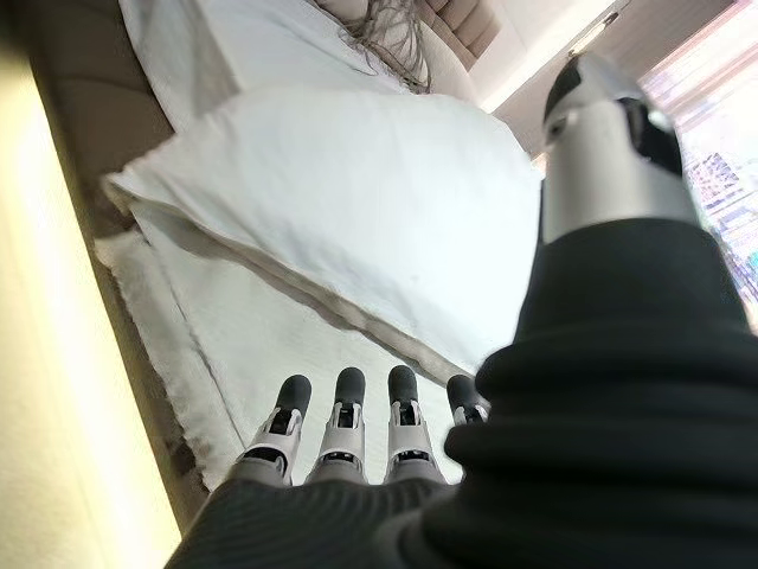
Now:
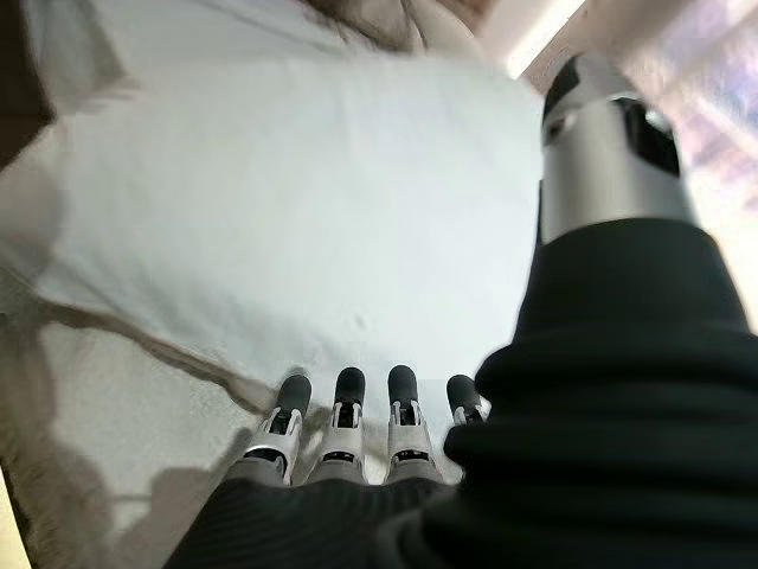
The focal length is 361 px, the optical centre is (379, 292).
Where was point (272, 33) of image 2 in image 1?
[321, 52]
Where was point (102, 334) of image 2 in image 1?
[232, 263]
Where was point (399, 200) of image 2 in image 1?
[432, 205]
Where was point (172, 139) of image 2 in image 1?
[292, 139]
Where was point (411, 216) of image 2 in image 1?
[439, 216]
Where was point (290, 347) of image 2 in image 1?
[374, 287]
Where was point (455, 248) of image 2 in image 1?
[465, 242]
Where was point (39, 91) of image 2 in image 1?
[138, 68]
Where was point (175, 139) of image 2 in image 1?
[294, 139]
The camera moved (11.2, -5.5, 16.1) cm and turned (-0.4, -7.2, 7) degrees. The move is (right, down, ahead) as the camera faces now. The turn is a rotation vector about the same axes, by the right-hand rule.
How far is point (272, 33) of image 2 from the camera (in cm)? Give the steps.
Match in image 1: (321, 52)
Lens distortion: small
With the camera's turn undone = (321, 52) rotated by (0.4, 7.2, -7) degrees = (338, 59)
Parallax in x = 338 − 272 = 66 px
Pixels from centre = 338 − 379 = -41 px
Depth = (focal length × move right − pixels from centre × move ahead) / parallax = (361 × 11.2 − (-41) × 16.1) / 66 = (4043.2 − (-660.1)) / 66 = 4703.3 / 66 = 71.3 cm
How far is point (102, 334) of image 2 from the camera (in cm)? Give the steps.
Match in image 1: (232, 263)
Lens distortion: small
With the camera's turn undone = (232, 263) rotated by (0.4, 7.2, -7) degrees = (280, 276)
Parallax in x = 280 − 102 = 178 px
Pixels from centre = 280 − 379 = -99 px
Depth = (focal length × move right − pixels from centre × move ahead) / parallax = (361 × 11.2 − (-99) × 16.1) / 178 = (4043.2 − (-1593.9)) / 178 = 5637.1 / 178 = 31.7 cm
